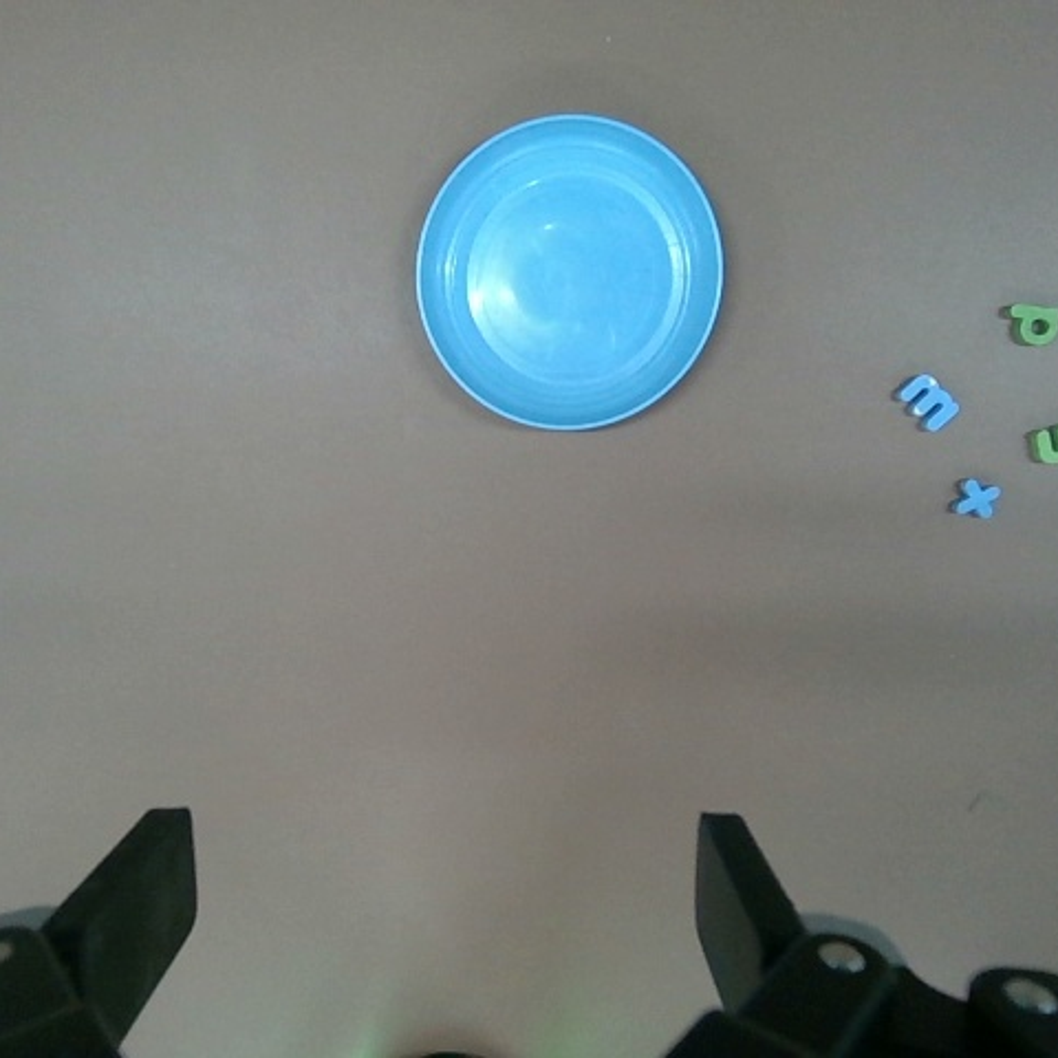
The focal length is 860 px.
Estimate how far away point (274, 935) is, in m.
0.681
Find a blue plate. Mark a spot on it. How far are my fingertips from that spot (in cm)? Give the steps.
Where the fingertips would meet: at (444, 861), depth ≈ 16.4 cm
Blue plate: at (567, 270), depth ≈ 57.4 cm
Ahead = object depth − fingertip depth = 57.4 − 16.4 = 41.0 cm
Right of the fingertips ≈ 5.7 cm
Down from the fingertips ≈ -24.3 cm
Distance = √(ahead² + right² + down²) = √(41.0² + 5.7² + (-24.3)²) = 48.0 cm
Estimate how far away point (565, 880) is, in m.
0.656
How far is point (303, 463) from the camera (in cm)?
61.2
